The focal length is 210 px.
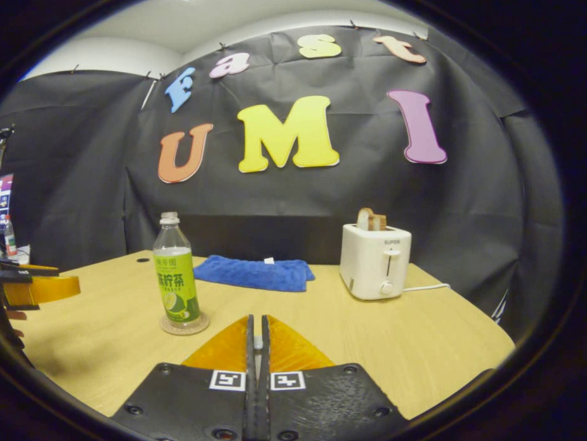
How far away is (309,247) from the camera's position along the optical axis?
72.1 centimetres

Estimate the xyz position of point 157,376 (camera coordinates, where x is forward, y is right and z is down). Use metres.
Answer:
(0.045, -0.051, 0.070)

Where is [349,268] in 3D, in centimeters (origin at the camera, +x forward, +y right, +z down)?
(49.9, 14.4, 13.1)

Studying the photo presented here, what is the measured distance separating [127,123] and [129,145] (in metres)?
0.21

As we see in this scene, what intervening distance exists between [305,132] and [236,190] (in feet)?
1.19

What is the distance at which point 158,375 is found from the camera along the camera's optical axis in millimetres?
46

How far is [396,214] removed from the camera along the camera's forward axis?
62.9 cm

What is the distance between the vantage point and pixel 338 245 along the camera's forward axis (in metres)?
0.69

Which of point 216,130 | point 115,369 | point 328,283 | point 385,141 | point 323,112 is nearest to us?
point 115,369

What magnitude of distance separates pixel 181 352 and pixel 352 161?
70.5 centimetres

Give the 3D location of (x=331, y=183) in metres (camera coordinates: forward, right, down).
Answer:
(0.673, 0.128, -0.141)

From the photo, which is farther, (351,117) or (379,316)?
(351,117)

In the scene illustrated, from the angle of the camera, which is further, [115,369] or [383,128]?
[383,128]

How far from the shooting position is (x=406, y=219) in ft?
2.04

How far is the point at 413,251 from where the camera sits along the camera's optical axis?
641 millimetres

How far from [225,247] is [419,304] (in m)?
0.72

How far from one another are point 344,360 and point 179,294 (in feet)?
0.84

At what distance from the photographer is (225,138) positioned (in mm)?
796

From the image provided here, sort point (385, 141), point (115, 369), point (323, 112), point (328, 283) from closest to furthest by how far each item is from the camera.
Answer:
point (115, 369) < point (328, 283) < point (385, 141) < point (323, 112)

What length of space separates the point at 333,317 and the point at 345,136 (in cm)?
61.0

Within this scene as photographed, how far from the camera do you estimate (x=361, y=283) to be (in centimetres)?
42.0

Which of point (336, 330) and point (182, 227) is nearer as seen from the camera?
point (336, 330)

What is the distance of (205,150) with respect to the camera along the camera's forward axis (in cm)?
82.3
